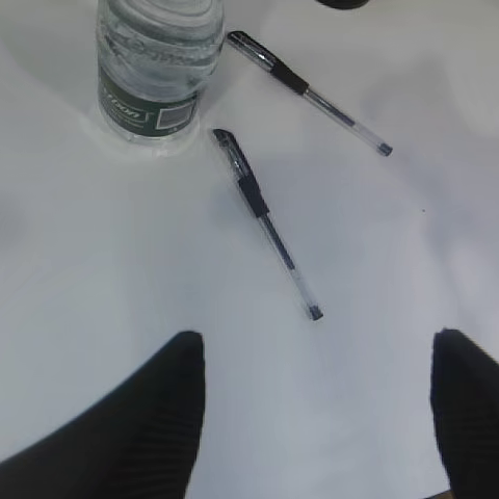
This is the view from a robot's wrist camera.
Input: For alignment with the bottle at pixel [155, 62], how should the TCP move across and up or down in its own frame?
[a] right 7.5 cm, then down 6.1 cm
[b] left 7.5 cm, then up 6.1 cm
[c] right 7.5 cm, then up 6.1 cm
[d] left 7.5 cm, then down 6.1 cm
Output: b
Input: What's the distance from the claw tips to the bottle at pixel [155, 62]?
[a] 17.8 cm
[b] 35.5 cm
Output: a
